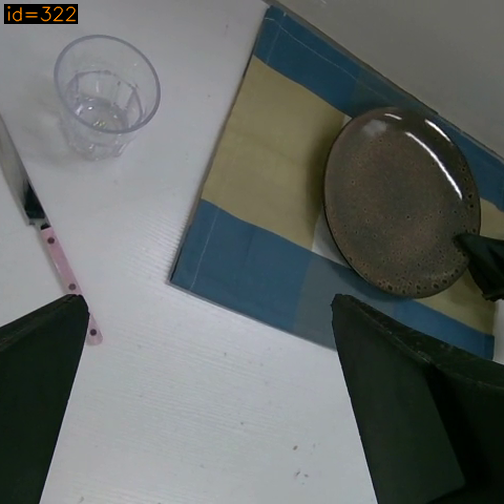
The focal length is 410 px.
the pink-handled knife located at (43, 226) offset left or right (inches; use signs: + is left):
+6
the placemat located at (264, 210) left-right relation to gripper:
right
